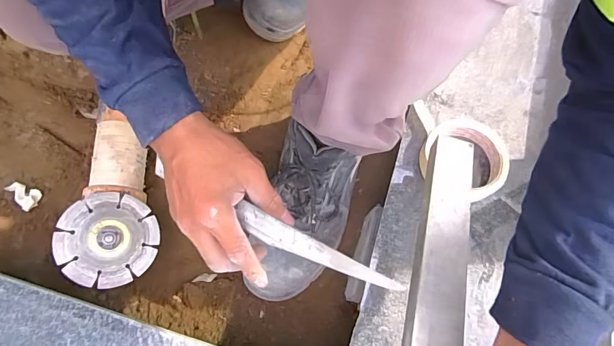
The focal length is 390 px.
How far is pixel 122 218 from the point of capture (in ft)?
1.521

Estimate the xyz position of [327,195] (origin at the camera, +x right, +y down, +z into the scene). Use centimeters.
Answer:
(2.5, 2.7, 48.3)

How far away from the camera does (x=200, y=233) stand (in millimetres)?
316

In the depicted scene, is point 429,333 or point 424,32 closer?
point 424,32

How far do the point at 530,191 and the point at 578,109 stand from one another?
0.205 feet

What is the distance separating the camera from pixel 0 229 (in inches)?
20.08

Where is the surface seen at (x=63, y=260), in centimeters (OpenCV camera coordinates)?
(-26.6, 9.5, 42.7)

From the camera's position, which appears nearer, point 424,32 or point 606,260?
point 424,32

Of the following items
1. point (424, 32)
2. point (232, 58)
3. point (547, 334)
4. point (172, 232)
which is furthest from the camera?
point (232, 58)

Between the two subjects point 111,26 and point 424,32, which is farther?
point 111,26

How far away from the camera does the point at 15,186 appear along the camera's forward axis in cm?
53.0

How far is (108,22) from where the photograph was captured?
29.3cm

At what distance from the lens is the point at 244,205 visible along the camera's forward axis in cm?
33.4

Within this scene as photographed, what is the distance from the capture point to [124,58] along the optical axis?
0.296 m

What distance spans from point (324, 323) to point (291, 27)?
0.416m

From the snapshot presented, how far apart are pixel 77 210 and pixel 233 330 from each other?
9.12 inches

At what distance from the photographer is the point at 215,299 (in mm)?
497

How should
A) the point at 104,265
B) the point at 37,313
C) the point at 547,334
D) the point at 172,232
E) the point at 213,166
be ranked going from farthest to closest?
1. the point at 172,232
2. the point at 104,265
3. the point at 37,313
4. the point at 213,166
5. the point at 547,334

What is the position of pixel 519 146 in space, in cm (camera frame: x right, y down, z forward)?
(25.9, -3.2, 47.8)

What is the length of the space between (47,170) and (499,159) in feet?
1.948

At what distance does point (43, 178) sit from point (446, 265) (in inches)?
21.04

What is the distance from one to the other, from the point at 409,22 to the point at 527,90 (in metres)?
0.405

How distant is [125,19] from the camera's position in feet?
0.983
